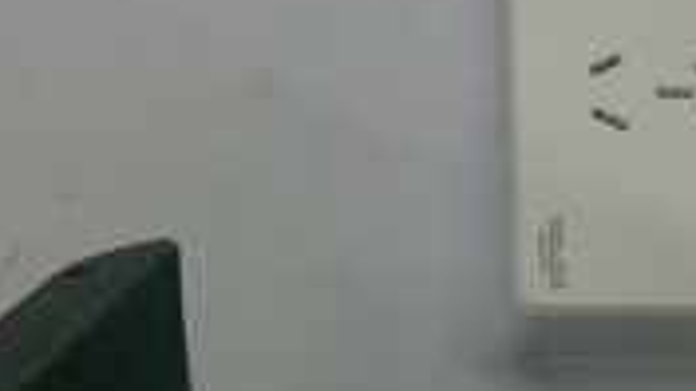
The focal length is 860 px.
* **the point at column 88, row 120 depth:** 9 inches
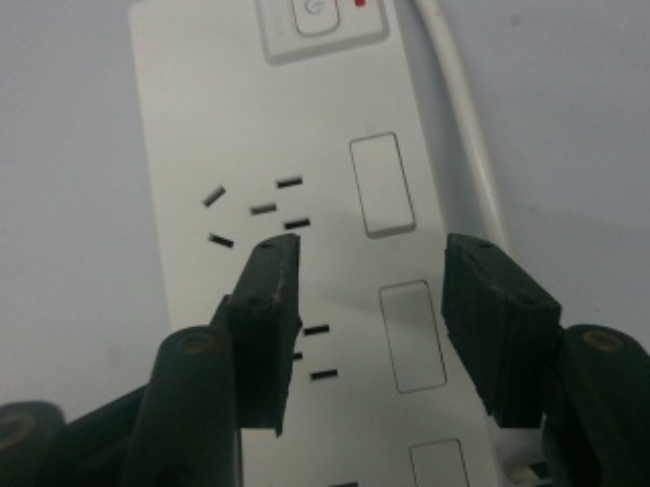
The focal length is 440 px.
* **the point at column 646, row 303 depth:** 6 inches
